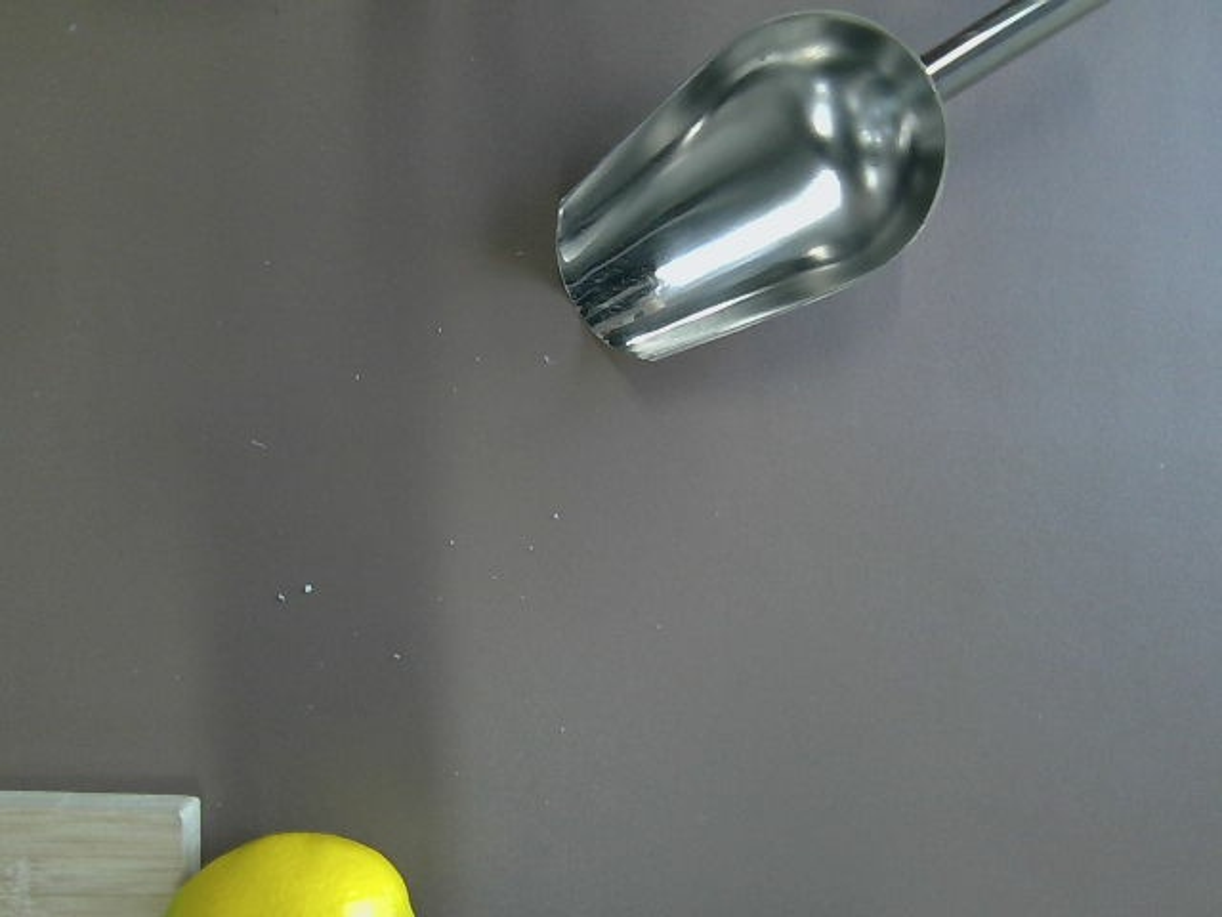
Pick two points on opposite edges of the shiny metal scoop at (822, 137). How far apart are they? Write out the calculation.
Real size ~ 9.6 cm
Edge pixels: (734, 42), (914, 235)
Apparent size = sqrt((914 - 734)**2 + (235 - 42)**2) = 264 px
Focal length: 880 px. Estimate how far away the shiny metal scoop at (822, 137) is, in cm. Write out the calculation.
Depth = focal length * real size / apparent size = 880 * 9.6 / 264 = 32.0 cm
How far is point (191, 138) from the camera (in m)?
0.344
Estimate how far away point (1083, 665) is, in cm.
37.0
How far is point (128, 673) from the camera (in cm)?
35.0
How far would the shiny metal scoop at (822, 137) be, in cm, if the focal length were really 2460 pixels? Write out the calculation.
Depth = focal length * real size / apparent size = 2460 * 9.6 / 264 = 89.5 cm
